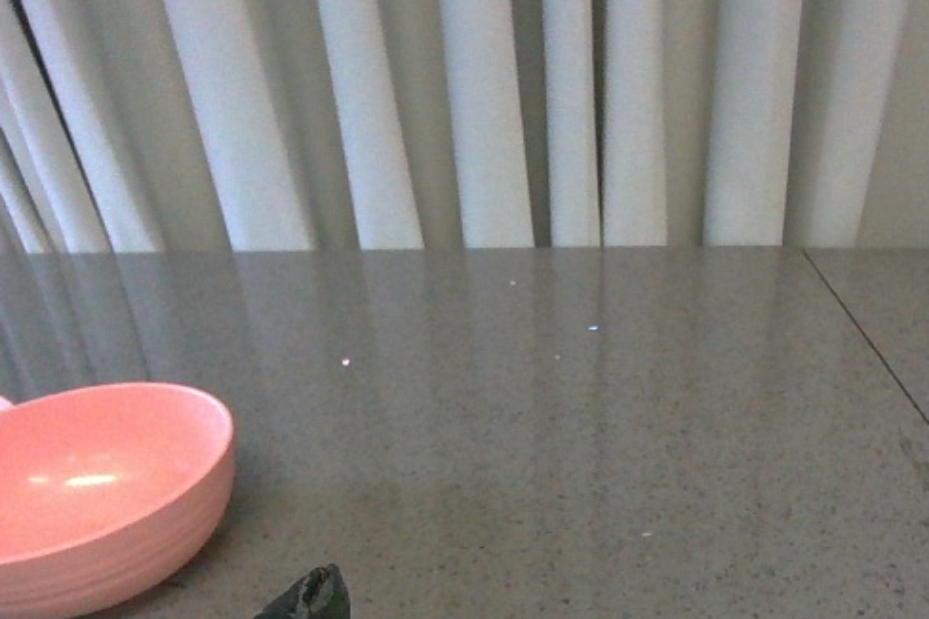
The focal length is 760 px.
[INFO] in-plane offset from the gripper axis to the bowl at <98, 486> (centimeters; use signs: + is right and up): [-23.1, -13.9]
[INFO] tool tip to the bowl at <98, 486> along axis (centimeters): 21.3
